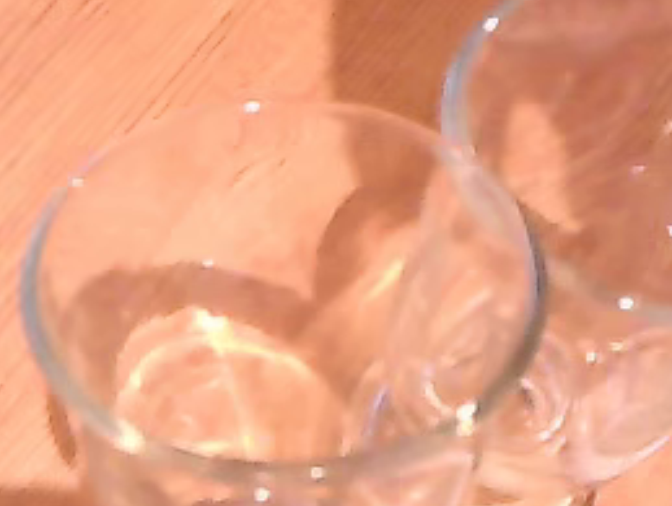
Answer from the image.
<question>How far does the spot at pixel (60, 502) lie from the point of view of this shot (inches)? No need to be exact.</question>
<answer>9 in</answer>
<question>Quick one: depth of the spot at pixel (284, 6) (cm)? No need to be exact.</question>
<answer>32 cm</answer>
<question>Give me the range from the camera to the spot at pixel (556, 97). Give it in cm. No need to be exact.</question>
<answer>20 cm</answer>
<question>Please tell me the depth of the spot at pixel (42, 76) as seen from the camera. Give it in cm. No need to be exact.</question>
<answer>30 cm</answer>
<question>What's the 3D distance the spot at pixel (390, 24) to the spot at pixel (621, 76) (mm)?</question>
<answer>137 mm</answer>
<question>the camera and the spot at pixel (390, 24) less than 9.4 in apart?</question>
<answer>no</answer>
